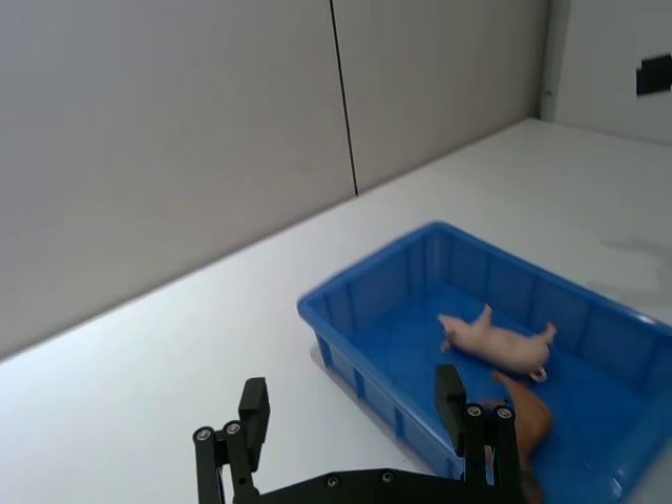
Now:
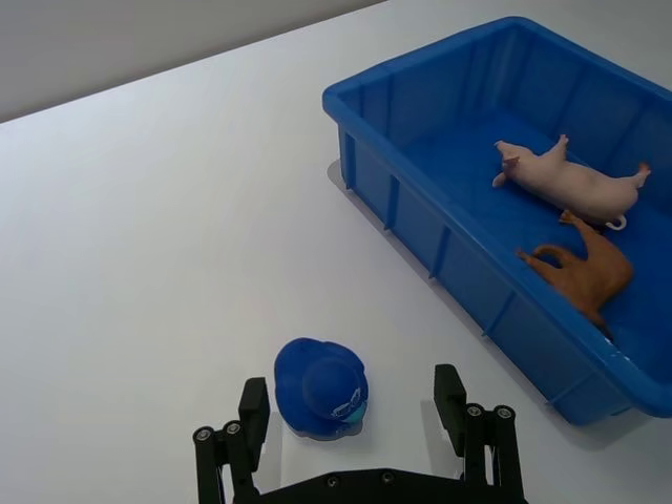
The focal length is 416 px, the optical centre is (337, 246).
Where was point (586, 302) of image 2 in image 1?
hidden
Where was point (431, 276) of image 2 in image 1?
[397, 437]
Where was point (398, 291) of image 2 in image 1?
[374, 456]
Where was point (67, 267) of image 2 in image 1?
[101, 468]
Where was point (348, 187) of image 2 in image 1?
[326, 365]
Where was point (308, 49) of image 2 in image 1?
[289, 249]
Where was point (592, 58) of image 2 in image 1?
[492, 250]
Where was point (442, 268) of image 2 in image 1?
[404, 432]
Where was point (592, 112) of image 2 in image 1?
[504, 286]
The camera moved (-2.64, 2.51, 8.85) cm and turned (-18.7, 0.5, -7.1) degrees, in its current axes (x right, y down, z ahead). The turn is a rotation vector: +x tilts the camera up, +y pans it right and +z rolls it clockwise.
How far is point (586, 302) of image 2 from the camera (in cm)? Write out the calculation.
In image 1: hidden, so can't triangulate
Depth ≈ 20.6 cm
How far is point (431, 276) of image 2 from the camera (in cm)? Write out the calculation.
In image 1: (397, 437)
Lens distortion: small
Corrected for the turn = (397, 437) rotated by (18.7, -0.5, 7.1) degrees = (374, 295)
Shift in x = 374 - 431 = -57 px
Pixels from centre = 374 - 337 = 37 px
Depth = (focal length × move right - pixels from centre × move ahead) / shift = (416 × (-2.64) - 37 × 8.85) / (-57) = (-1098.24 - 327.45) / (-57) = -1425.69 / (-57) = 25.0 cm
